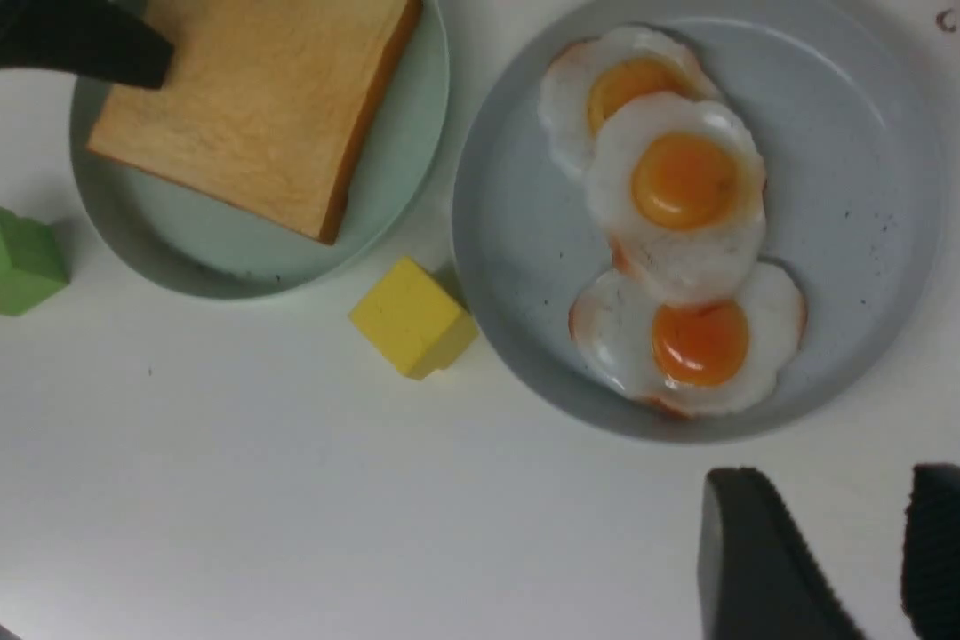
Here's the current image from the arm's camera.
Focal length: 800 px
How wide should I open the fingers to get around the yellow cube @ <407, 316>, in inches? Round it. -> About 2 inches
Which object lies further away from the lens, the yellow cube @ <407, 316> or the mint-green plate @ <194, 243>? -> The mint-green plate
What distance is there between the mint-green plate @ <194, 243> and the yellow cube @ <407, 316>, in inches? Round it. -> About 5 inches
